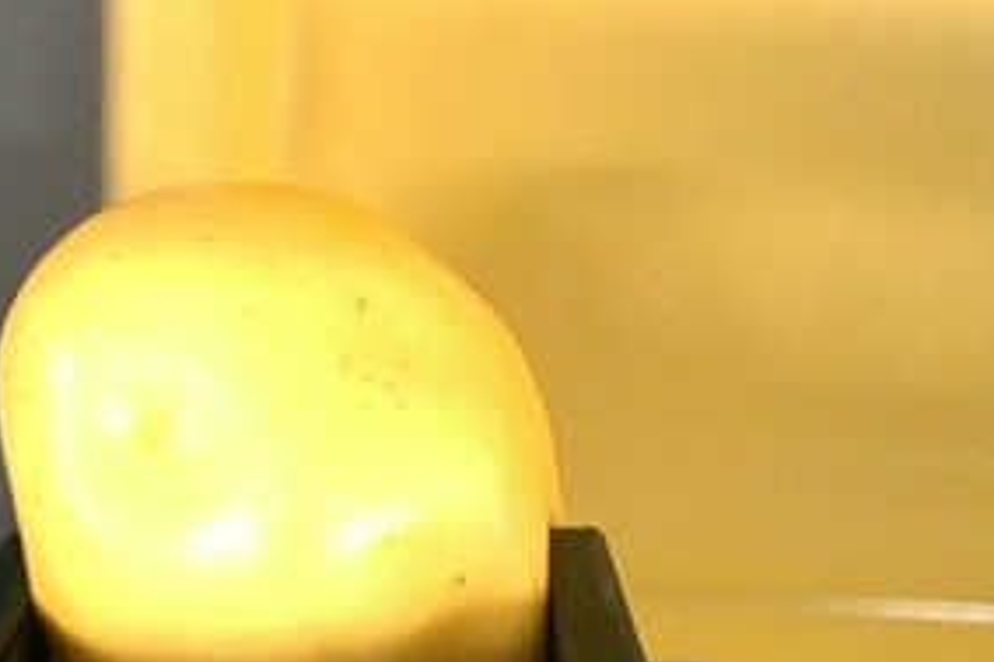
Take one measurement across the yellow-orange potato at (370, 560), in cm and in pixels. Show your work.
True span ≈ 5.5 cm
Endpoints: (41, 614), (552, 531)
Span in the image = sqrt((552 - 41)^2 + (614 - 531)^2) = 518 px
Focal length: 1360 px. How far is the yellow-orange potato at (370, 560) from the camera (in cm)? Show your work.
Depth = focal length * true span / span in the image = 1360 * 5.5 / 518 = 14.4 cm
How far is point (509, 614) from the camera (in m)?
0.14
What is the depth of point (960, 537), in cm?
25.5
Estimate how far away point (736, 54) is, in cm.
22.9
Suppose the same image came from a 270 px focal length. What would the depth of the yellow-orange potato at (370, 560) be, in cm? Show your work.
Depth = focal length * true span / span in the image = 270 * 5.5 / 518 = 2.9 cm
